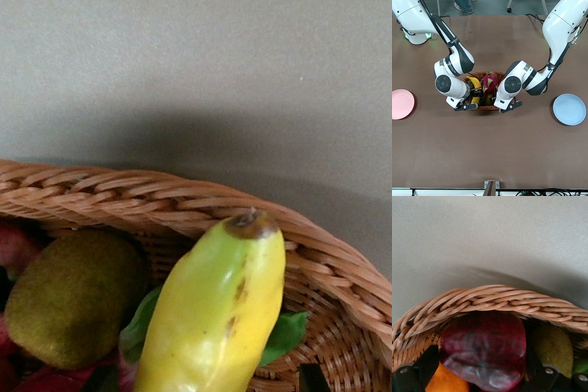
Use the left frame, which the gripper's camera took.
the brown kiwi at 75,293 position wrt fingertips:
Left 6.0 centimeters, up 3.0 centimeters, forward 2.0 centimeters.
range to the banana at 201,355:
12.2 centimeters.
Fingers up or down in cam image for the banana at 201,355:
Up.
